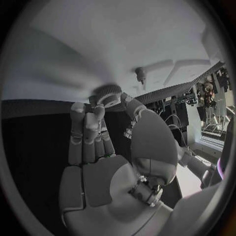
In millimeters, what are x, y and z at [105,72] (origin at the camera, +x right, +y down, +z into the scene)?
(-16, -50, 83)

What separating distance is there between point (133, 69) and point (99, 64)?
5.1cm

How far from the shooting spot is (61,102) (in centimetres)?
11.7

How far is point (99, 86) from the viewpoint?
113 mm

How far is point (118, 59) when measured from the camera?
0.212ft

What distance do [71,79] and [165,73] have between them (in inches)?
6.10

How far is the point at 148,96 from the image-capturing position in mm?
301

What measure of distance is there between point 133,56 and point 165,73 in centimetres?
8.2

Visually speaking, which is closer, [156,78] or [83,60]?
[83,60]

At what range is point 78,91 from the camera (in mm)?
105

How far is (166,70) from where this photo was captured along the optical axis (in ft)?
0.275

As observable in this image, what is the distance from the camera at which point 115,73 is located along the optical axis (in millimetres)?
90

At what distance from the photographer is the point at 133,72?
97mm

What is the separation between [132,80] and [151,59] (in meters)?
0.056

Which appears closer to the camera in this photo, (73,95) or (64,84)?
(64,84)

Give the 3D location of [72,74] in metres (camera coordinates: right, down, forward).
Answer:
(-0.054, -0.042, 0.063)

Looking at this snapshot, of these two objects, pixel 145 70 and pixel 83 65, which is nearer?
pixel 83 65
